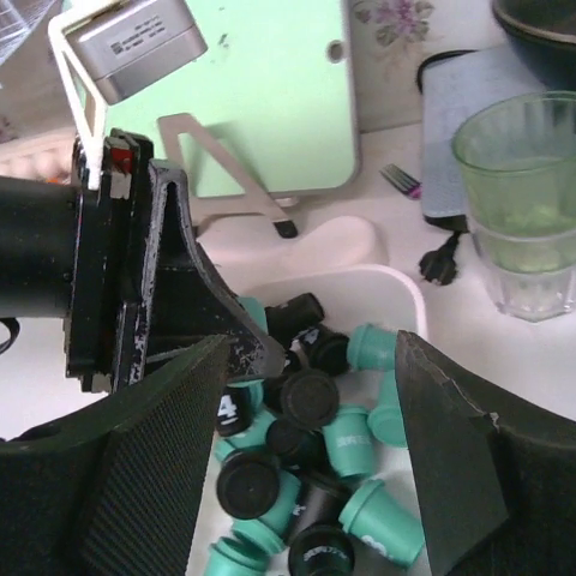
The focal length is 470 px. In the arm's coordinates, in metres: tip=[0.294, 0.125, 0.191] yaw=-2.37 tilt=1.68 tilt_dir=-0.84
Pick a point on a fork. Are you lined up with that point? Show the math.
Fork: at (405, 183)
Spot straight below the gripper: (400, 524)
Error right in the picture ≈ 0.047 m
Error up in the picture ≈ 0.327 m
Picture right, in the arm's axes = (cos(yaw), sin(yaw)) = (cos(-2.37), sin(-2.37)) = (-0.717, -0.697)
Picture up, in the arm's axes = (-sin(yaw), cos(yaw)) = (0.697, -0.717)
Move = error right × picture right + error up × picture up = 0.047 × (-0.717, -0.697) + 0.327 × (0.697, -0.717) = (0.194, -0.267) m
New position = tip + move = (0.294, 0.125) + (0.194, -0.267) = (0.488, -0.142) m
Length of the move = √(0.194² + (-0.267)²) = 0.330 m
Lined up (within 0.02 m)? 0.330 ≥ 0.02, so no
